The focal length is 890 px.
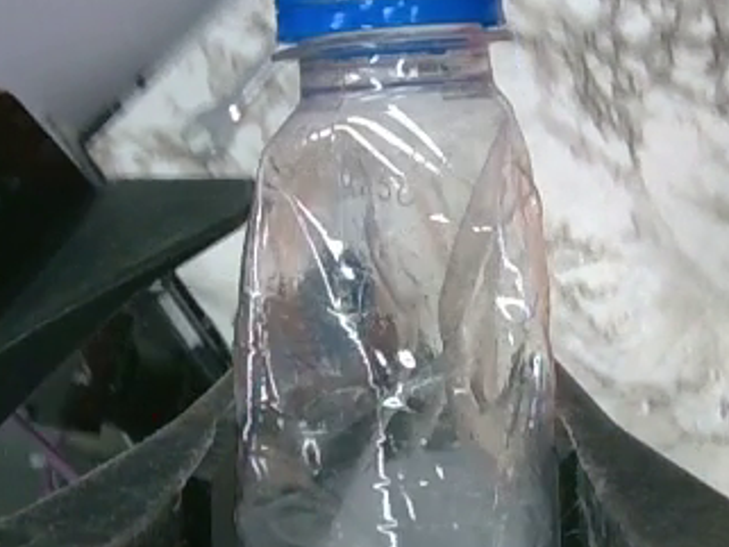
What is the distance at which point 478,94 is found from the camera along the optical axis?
10.7 cm

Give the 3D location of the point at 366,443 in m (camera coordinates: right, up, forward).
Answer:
(0.000, -0.018, 0.097)

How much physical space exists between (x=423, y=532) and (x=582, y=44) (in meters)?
0.56

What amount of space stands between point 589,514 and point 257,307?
4.5 cm

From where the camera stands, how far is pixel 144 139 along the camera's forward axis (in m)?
0.75

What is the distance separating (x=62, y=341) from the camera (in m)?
0.23

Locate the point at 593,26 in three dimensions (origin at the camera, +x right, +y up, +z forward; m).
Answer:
(0.160, 0.172, 0.605)

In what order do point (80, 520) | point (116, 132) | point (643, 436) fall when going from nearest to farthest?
point (80, 520)
point (643, 436)
point (116, 132)

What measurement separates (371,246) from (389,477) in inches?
0.99

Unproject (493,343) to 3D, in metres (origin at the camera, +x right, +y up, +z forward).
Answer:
(0.015, -0.008, 0.099)

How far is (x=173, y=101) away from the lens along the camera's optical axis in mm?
752

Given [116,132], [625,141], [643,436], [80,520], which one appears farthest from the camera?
[116,132]

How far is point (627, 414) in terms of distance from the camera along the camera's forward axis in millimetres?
512

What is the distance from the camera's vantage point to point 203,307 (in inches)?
26.33

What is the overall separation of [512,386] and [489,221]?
19mm

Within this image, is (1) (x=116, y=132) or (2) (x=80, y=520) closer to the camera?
(2) (x=80, y=520)

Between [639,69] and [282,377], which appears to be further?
[639,69]

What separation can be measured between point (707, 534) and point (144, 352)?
1.934 feet

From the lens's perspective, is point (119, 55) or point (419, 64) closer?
point (419, 64)

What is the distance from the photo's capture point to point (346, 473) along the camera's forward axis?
0.320 feet

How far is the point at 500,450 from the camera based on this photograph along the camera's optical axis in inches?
3.89

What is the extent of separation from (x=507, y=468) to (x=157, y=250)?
0.15 m

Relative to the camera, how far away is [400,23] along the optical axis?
0.339ft
